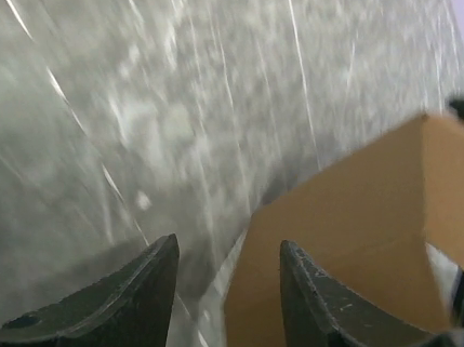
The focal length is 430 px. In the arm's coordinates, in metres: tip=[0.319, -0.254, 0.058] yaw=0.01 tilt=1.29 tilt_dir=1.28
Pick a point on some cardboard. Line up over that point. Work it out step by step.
Cardboard: at (434, 184)
Where the gripper would land: (153, 259)
Error right in the picture ≈ 0.052 m
Error up in the picture ≈ 0.024 m
Picture right, in the arm's axes = (cos(yaw), sin(yaw)) = (cos(0.01), sin(0.01)) = (1.000, 0.010)
Picture up, in the arm's axes = (-sin(yaw), cos(yaw)) = (-0.010, 1.000)
Move = error right * picture right + error up * picture up = 0.052 * (1.000, 0.010) + 0.024 * (-0.010, 1.000) = (0.052, 0.025) m
Target = tip + move = (0.319, -0.254) + (0.052, 0.025) = (0.371, -0.229) m
Length of the move = sqrt(0.052^2 + 0.025^2) = 0.058 m
Lined up to begin with (within 0.02 m)? 0.058 >= 0.02, so no
